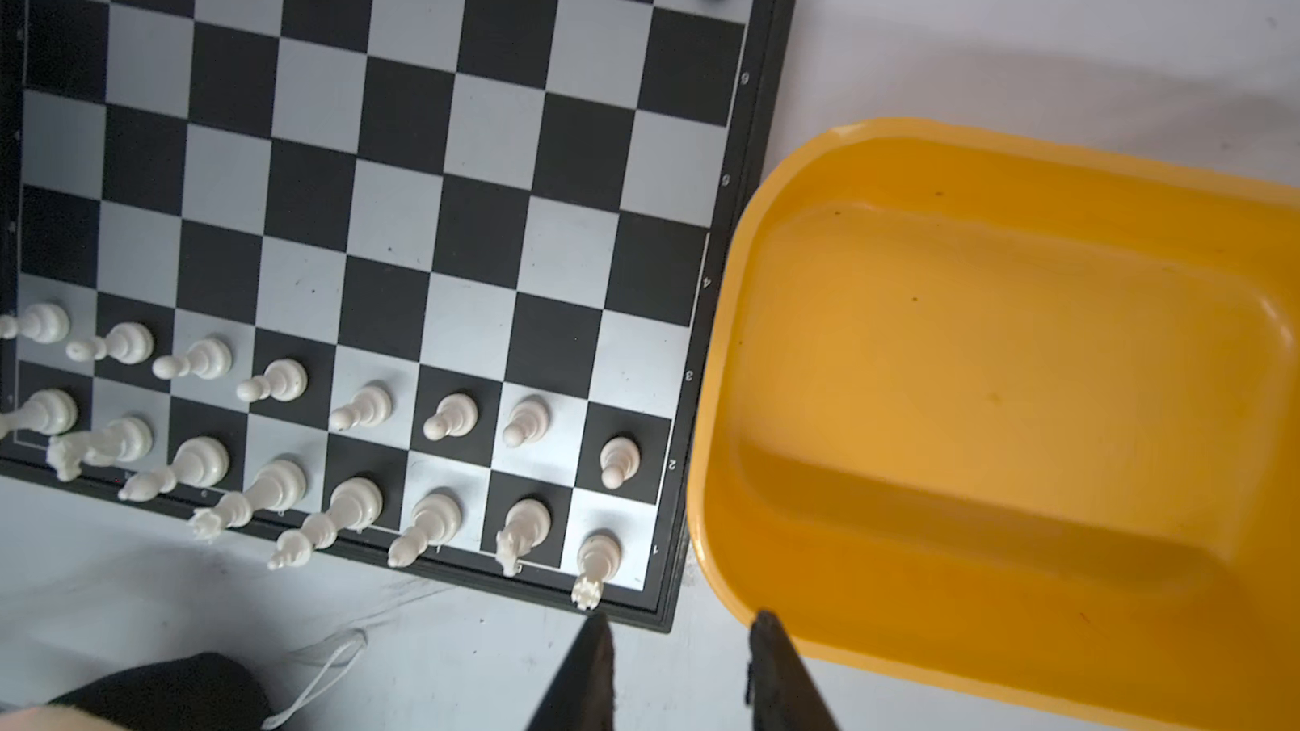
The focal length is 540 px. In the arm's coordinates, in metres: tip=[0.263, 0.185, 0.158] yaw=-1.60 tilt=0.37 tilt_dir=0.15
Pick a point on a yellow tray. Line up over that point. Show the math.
Yellow tray: pixel (1081, 451)
Where the gripper would land: (688, 474)
Error right in the image ≈ 0.163 m
Error up in the image ≈ -0.009 m (as if seen from straight overhead; perspective puts the point's pixel above the landing spot)
Image right, in the arm's axes = (cos(yaw), sin(yaw)) = (cos(-1.60), sin(-1.60)) = (-0.029, -1.000)
Image up, in the arm's axes = (-sin(yaw), cos(yaw)) = (1.000, -0.029)
Move = error right × image right + error up × image up = 0.163 × (-0.029, -1.000) + (-0.009) × (1.000, -0.029) = (-0.014, -0.163) m
Target = tip + move = (0.263, 0.185) + (-0.014, -0.163) = (0.249, 0.022) m
Length of the move = √((-0.014)² + (-0.163)²) = 0.164 m
Lined up already (within 0.02 m)? 0.164 ≥ 0.02, so no
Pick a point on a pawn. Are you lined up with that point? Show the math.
Pawn: pixel (42, 324)
Where the gripper would land: (688, 474)
Error right in the image ≈ -0.269 m
Error up in the image ≈ 0.040 m
Image right, in the arm's axes = (cos(yaw), sin(yaw)) = (cos(-1.60), sin(-1.60)) = (-0.029, -1.000)
Image up, in the arm's axes = (-sin(yaw), cos(yaw)) = (1.000, -0.029)
Move = error right × image right + error up × image up = -0.269 × (-0.029, -1.000) + 0.040 × (1.000, -0.029) = (0.048, 0.268) m
Target = tip + move = (0.263, 0.185) + (0.048, 0.268) = (0.311, 0.453) m
Length of the move = √(0.048² + 0.268²) = 0.272 m
Lined up (within 0.02 m)? 0.272 ≥ 0.02, so no
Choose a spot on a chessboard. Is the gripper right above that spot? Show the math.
Chessboard: pixel (381, 142)
Where the gripper would land: (688, 474)
Error right in the image ≈ -0.123 m
Error up in the image ≈ 0.108 m
Image right, in the arm's axes = (cos(yaw), sin(yaw)) = (cos(-1.60), sin(-1.60)) = (-0.029, -1.000)
Image up, in the arm's axes = (-sin(yaw), cos(yaw)) = (1.000, -0.029)
Move = error right × image right + error up × image up = -0.123 × (-0.029, -1.000) + 0.108 × (1.000, -0.029) = (0.112, 0.120) m
Target = tip + move = (0.263, 0.185) + (0.112, 0.120) = (0.375, 0.305) m
Length of the move = √(0.112² + 0.120²) = 0.164 m
Lined up (within 0.02 m)? 0.164 ≥ 0.02, so no
